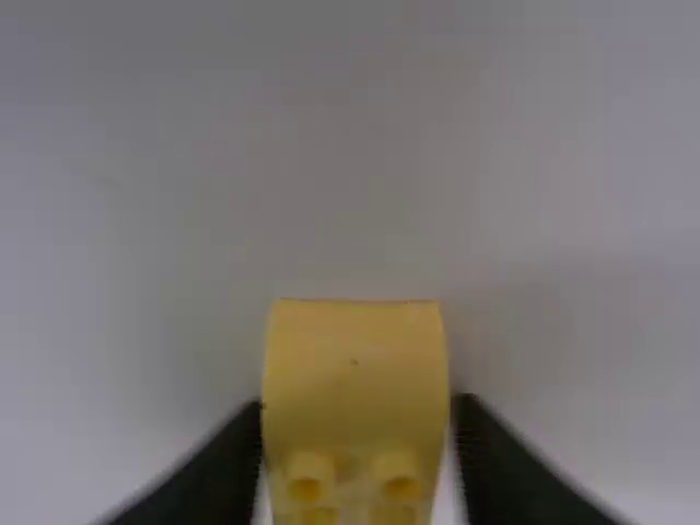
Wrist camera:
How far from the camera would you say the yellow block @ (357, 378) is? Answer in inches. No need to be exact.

Maybe 3 in.

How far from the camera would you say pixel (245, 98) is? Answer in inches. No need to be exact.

Maybe 3 in.

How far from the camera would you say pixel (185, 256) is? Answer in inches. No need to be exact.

Maybe 3 in.

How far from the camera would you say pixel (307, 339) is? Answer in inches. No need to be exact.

Maybe 3 in.

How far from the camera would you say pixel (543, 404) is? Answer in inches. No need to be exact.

Maybe 4 in.

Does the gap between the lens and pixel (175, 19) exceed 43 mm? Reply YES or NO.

YES

